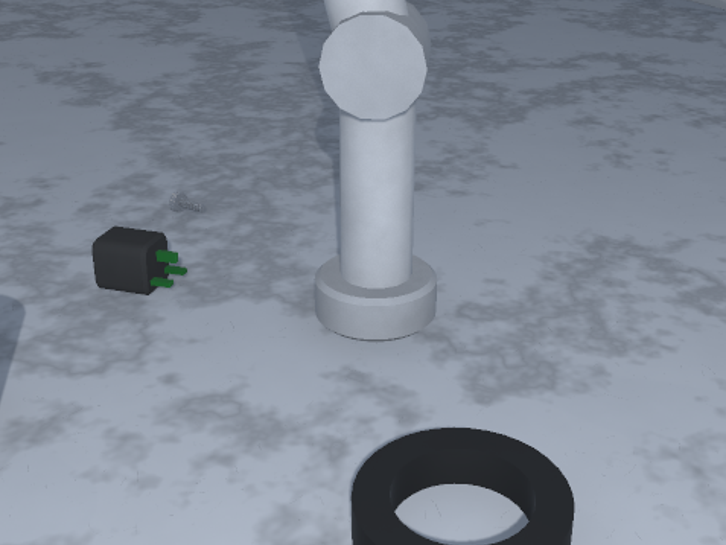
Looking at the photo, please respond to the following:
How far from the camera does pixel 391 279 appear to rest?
678mm

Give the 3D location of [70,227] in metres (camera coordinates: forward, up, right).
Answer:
(0.862, 0.041, -0.262)

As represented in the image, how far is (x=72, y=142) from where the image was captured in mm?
1076

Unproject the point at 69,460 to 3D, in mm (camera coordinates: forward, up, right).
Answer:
(564, -108, -169)

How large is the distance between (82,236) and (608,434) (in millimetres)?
496

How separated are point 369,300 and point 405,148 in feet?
0.363

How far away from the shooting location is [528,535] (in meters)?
0.468

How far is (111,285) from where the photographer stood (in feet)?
2.439

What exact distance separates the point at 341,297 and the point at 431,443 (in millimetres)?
167

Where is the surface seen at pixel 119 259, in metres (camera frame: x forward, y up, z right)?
(0.730, 0.010, -0.185)

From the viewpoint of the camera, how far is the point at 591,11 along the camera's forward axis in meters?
1.829

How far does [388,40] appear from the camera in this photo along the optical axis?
0.586 metres

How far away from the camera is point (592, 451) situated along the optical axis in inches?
22.24

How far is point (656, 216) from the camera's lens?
0.886m

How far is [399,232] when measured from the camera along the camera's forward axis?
0.664 meters
